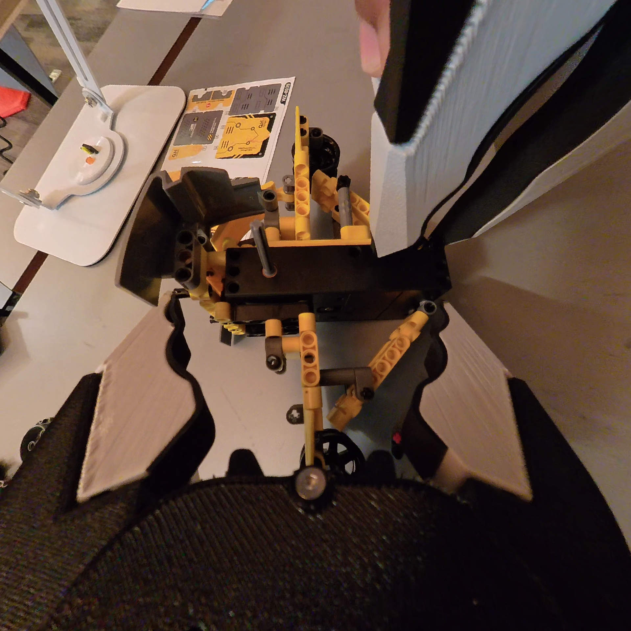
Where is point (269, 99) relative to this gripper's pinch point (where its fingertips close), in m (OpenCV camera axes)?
(-0.046, -0.199, 0.109)

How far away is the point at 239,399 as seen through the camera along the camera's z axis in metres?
0.193

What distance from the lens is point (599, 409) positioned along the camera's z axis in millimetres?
140

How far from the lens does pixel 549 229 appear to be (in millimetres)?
167

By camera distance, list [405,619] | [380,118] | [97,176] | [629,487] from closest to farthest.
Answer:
[405,619], [380,118], [629,487], [97,176]

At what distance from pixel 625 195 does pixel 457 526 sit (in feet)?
0.747

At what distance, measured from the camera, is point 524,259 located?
6.57 inches

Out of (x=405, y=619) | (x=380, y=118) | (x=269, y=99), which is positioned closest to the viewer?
(x=405, y=619)

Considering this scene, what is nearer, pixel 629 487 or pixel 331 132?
pixel 629 487

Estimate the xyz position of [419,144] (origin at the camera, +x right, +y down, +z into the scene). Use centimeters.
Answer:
(2.2, -3.6, 5.6)

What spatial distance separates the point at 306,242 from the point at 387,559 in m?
0.113

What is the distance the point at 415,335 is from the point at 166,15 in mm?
522

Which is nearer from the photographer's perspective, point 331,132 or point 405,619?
point 405,619

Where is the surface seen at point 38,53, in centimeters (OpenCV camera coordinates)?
(-219.9, -208.1, 210.5)

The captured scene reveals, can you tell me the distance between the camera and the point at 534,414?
0.070 metres

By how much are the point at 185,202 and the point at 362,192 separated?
14.8 centimetres

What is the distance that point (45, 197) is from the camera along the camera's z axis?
30.5cm

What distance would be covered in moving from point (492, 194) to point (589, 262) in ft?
0.406

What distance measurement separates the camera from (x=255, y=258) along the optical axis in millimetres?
122

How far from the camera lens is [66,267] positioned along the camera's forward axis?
278 millimetres

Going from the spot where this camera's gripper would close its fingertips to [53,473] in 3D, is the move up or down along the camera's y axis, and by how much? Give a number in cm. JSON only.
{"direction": "down", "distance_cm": 4.8}

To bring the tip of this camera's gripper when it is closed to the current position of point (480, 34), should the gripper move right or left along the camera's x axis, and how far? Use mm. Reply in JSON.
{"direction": "right", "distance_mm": 25}

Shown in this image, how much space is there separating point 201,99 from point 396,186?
332 mm

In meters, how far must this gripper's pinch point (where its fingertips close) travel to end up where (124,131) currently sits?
0.331

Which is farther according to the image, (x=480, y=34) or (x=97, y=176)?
(x=97, y=176)

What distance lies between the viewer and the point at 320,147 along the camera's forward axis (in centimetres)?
15.2

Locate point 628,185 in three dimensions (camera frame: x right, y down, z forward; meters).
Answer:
(0.191, -0.079, 0.162)
